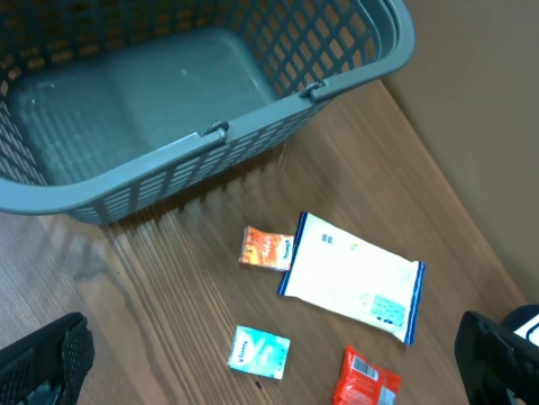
Quick check: fingertips to the packet at pixel (267, 246), along the approach axis, how far in inches? Answer: 14.9 in
Lateral offset, tool tip to the packet at pixel (267, 246) in inches? Answer: 0.4 in left
